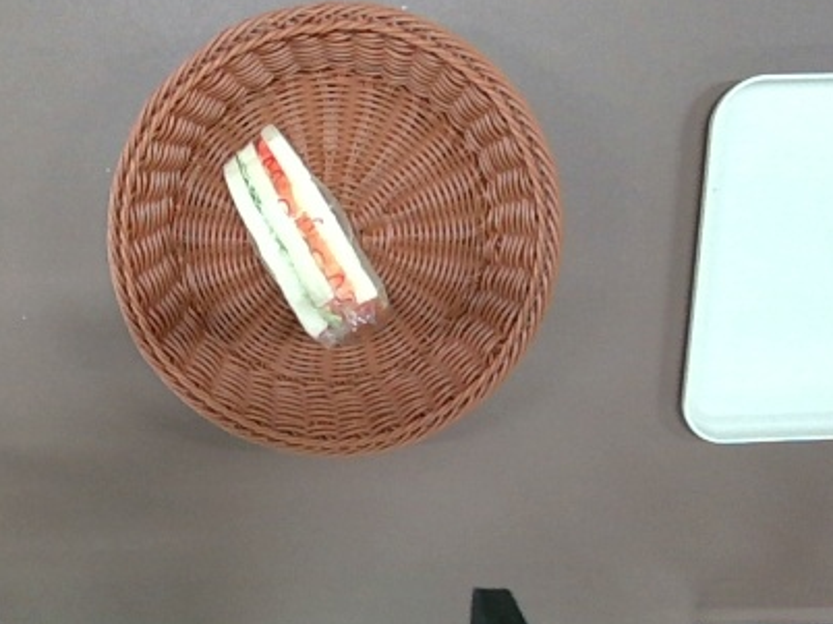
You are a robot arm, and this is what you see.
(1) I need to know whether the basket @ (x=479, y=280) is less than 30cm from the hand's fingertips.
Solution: no
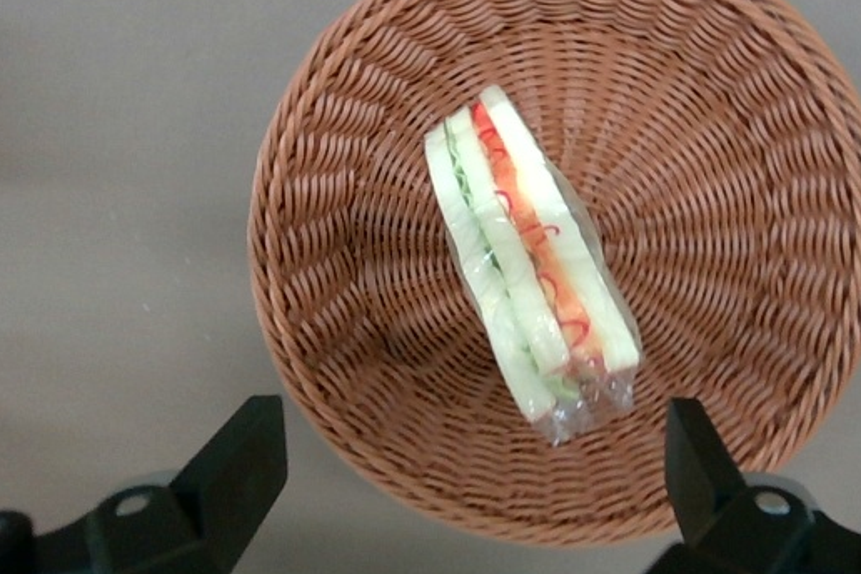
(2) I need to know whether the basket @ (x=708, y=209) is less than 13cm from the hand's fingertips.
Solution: no
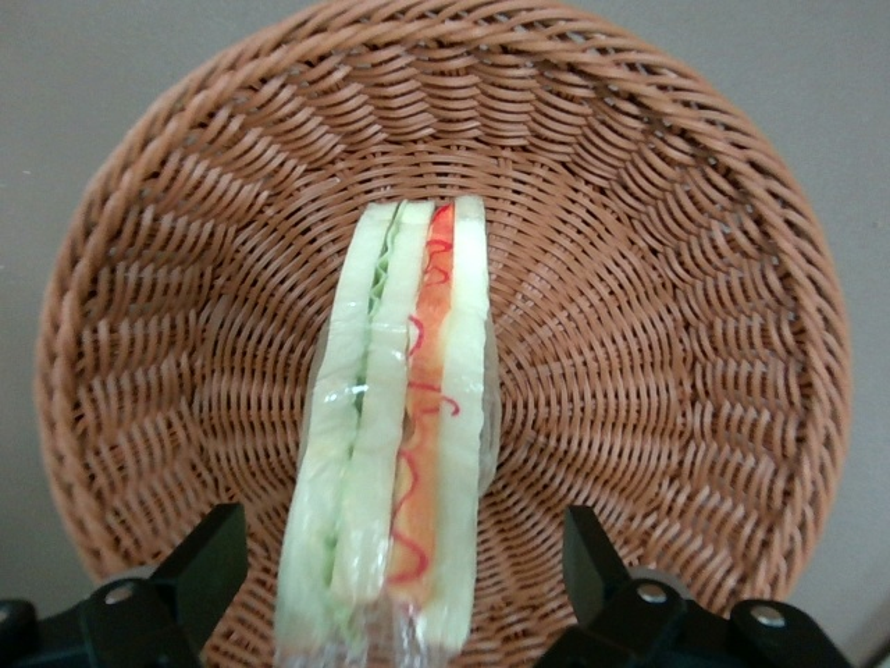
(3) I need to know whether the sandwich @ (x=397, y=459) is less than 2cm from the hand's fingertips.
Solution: no
